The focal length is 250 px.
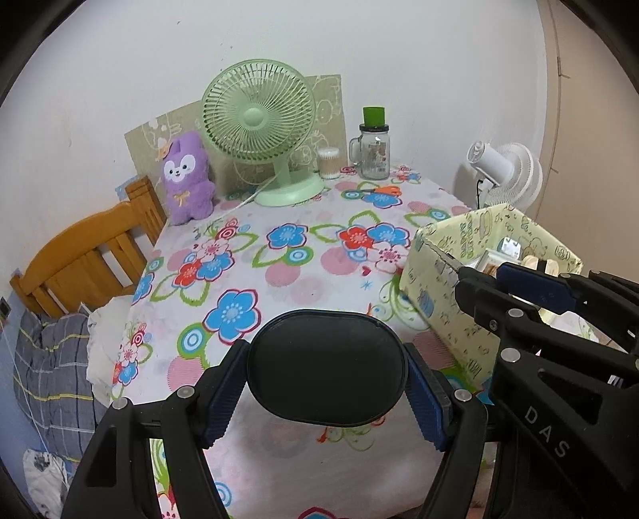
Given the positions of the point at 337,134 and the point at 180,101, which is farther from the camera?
the point at 337,134

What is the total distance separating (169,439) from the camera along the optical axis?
0.159 ft

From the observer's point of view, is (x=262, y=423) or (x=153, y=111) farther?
(x=153, y=111)

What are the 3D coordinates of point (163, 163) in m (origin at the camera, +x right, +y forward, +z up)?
(-0.392, 0.464, 0.287)

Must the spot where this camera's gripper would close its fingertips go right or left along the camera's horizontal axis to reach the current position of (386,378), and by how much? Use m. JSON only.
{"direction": "right", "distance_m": 0.028}

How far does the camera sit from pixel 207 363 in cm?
26.1

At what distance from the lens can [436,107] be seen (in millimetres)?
581

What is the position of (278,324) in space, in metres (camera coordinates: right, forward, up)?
(-0.021, 0.119, -0.022)

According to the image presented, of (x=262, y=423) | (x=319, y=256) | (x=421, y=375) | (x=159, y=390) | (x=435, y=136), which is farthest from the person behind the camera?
(x=435, y=136)

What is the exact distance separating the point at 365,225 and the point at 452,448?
406 millimetres

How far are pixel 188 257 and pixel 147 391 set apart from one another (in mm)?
270

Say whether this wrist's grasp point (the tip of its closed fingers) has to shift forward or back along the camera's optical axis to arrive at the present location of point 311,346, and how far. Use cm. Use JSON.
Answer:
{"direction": "back", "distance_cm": 2.0}

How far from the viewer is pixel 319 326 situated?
0.383 feet

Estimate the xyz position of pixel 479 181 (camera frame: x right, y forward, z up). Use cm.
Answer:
(52.1, 64.5, 32.4)

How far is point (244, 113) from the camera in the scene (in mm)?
334

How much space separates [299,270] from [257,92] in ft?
1.029

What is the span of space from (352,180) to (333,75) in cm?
30.3

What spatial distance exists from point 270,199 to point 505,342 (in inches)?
20.85

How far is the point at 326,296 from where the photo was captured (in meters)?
0.318

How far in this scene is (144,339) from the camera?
0.956ft

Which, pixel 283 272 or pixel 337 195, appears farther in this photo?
pixel 337 195

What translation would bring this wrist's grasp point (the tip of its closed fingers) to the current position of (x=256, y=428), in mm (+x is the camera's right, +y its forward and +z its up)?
(-64, 73, -112)

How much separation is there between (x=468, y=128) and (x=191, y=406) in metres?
1.005

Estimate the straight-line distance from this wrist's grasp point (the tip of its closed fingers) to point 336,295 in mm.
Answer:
189

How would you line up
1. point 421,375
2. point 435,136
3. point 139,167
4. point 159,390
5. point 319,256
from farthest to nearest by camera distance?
point 435,136
point 139,167
point 319,256
point 159,390
point 421,375

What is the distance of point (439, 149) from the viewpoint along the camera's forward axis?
690mm

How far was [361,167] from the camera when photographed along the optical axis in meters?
0.569
